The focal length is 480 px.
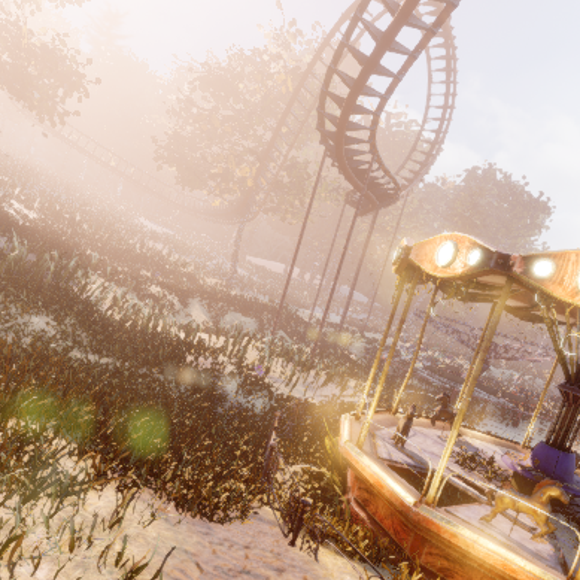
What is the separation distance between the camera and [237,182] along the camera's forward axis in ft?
130

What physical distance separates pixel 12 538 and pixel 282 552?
3659 millimetres

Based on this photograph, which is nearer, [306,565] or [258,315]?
[306,565]

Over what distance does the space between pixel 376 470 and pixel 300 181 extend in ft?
106

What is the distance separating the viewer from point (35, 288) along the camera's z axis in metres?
14.1

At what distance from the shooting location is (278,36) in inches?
1664

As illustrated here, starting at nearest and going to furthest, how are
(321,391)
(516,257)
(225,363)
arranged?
(516,257)
(225,363)
(321,391)

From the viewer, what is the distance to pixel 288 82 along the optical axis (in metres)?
37.7

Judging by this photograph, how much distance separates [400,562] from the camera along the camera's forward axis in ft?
22.1

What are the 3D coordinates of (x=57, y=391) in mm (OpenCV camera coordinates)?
(-3359, 1482, 6641)

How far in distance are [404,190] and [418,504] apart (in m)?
34.1

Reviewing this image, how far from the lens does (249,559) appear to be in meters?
5.22

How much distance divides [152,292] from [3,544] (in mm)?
23045

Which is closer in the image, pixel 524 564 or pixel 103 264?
pixel 524 564

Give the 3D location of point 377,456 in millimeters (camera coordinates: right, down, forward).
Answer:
(1598, 3078, 8418)

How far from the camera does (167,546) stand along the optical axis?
464 centimetres

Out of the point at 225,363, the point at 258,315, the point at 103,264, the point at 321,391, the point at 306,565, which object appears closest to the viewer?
the point at 306,565

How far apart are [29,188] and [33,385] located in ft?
126

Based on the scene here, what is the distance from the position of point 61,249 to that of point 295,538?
69.8 ft

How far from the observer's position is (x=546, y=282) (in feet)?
19.3

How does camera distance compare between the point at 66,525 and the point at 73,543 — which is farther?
the point at 66,525

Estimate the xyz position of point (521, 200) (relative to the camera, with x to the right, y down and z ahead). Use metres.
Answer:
(36.31, -13.45, 79.04)

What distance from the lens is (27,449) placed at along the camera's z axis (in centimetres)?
527
